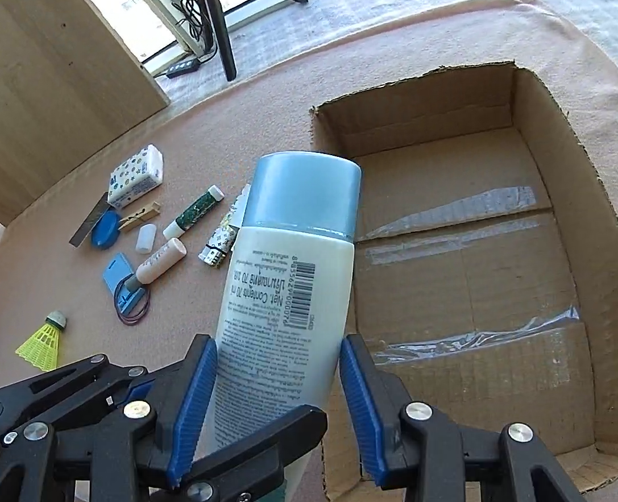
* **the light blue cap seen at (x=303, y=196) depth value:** 12.0 cm
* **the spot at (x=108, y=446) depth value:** 5.7 cm
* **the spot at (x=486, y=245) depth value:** 21.8 cm
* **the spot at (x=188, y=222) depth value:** 32.5 cm
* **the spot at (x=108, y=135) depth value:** 48.5 cm
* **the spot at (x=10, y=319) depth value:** 43.2 cm
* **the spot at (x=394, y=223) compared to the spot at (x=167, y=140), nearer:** the spot at (x=394, y=223)
